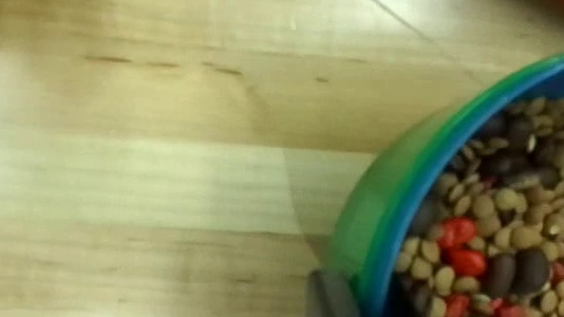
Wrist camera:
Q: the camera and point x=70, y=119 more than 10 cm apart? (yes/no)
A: yes
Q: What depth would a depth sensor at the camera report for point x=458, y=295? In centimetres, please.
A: 20.6 cm
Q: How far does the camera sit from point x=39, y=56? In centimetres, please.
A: 21.5 cm
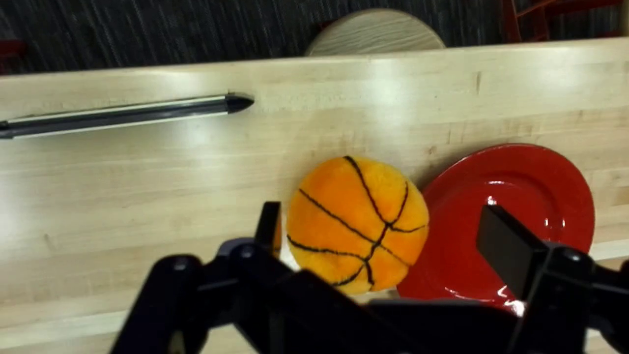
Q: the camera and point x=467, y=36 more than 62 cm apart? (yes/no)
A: yes
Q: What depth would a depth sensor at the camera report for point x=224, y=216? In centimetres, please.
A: 39.8 cm
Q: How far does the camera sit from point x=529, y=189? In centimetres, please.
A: 43.9 cm
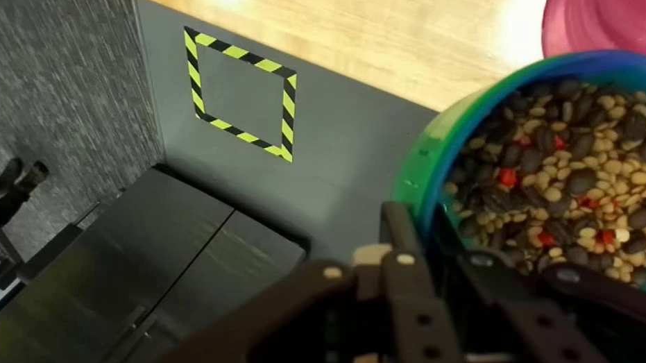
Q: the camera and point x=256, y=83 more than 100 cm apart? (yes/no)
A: yes
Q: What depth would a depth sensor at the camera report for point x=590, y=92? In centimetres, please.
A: 19.3 cm
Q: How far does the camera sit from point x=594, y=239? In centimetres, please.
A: 19.6 cm
